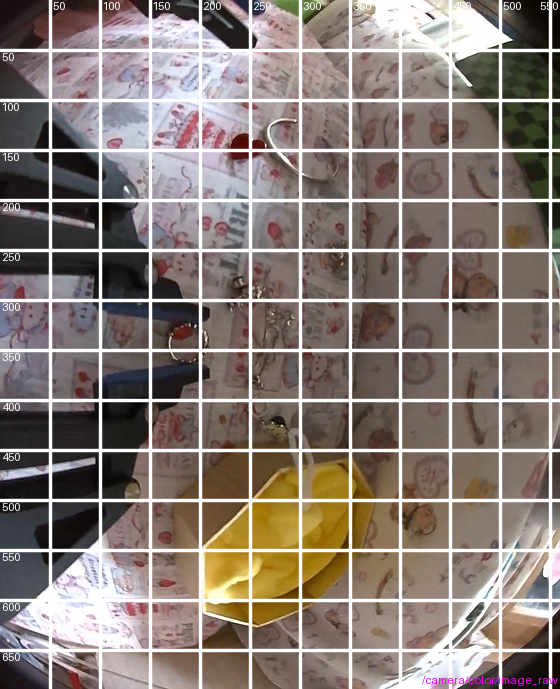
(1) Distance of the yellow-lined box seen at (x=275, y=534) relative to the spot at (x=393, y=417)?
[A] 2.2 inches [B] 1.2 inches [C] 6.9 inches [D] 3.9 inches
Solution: D
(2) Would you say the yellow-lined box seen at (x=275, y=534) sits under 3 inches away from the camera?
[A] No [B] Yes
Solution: A
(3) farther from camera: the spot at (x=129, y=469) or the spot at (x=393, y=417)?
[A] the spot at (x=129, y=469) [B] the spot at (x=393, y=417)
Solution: B
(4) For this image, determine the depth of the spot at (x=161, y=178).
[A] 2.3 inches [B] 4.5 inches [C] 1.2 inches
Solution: B
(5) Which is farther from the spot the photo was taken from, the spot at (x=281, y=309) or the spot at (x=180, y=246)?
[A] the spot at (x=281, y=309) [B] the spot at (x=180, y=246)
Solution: A
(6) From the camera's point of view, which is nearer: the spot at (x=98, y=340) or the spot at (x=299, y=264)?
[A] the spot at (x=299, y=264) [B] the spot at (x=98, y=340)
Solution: B
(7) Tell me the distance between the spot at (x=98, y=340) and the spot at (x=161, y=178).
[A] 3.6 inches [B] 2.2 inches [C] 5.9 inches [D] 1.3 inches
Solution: A
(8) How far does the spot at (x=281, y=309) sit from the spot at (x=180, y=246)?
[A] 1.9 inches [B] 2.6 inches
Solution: B
